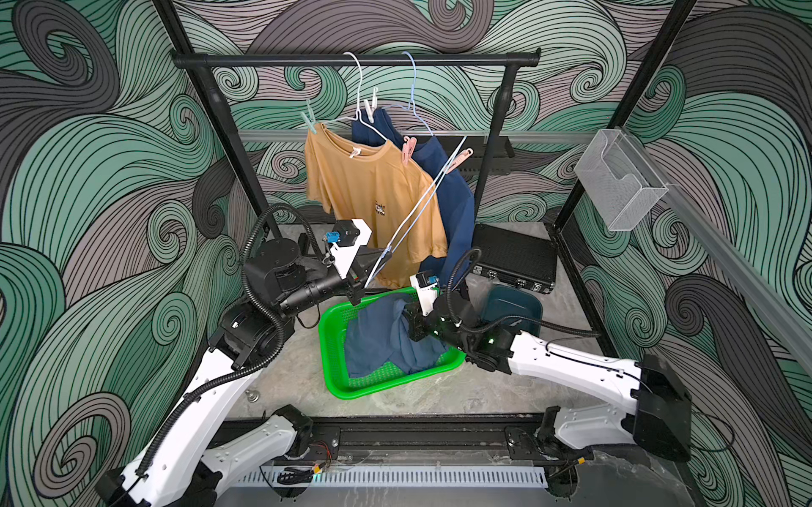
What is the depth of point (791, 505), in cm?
53.5
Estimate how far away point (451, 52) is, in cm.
80.9
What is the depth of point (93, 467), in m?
0.567
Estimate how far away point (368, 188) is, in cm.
74.6
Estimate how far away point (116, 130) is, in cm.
60.7
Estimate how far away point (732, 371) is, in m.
0.632
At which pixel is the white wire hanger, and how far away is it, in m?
(359, 117), 0.629 m
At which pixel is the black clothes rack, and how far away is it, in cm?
(205, 64), 54.9 cm
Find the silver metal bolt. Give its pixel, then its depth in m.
(253, 396), 0.805 m
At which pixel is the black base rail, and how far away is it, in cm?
(484, 437), 76.4 cm
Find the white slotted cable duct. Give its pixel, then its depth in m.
(502, 477), 0.712 m
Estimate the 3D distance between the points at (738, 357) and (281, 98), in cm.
123.5
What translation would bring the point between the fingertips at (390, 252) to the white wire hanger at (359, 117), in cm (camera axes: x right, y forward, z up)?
-6.5, 7.9, 27.7
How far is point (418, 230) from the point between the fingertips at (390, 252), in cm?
17.4
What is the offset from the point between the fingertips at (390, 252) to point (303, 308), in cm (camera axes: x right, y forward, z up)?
-13.0, -8.1, -8.4
